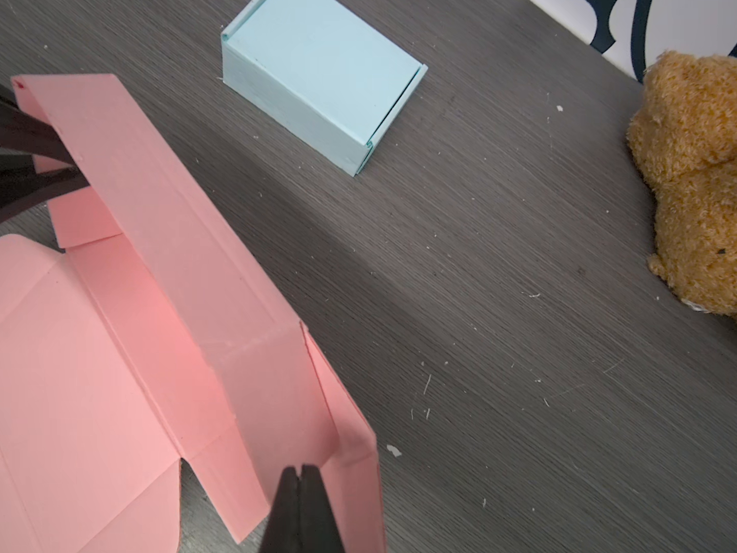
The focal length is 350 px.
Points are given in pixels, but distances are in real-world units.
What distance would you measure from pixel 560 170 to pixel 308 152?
0.268 metres

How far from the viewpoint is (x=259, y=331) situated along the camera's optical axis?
0.345ft

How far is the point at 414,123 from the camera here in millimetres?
363

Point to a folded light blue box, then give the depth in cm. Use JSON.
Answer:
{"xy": [321, 72], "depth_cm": 29.2}

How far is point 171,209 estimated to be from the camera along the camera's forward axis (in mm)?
117

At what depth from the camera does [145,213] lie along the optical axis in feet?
0.365

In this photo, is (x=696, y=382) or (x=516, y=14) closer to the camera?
(x=696, y=382)

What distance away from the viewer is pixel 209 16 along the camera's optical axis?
0.317 meters

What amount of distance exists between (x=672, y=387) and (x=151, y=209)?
46.0cm

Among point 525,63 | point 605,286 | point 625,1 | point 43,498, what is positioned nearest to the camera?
point 43,498

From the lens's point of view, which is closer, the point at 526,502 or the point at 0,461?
the point at 0,461

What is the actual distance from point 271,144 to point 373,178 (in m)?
0.098

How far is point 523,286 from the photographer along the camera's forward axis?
35.6 centimetres

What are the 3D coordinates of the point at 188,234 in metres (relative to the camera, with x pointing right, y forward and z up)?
(-0.065, 0.114, 0.014)

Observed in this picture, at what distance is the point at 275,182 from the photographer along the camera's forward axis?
0.298 metres

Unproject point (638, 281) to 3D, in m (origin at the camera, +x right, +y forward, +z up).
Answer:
(0.260, 0.403, -0.006)

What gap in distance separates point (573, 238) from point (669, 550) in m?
0.257

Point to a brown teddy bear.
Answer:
(736,215)

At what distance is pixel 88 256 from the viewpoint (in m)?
0.189
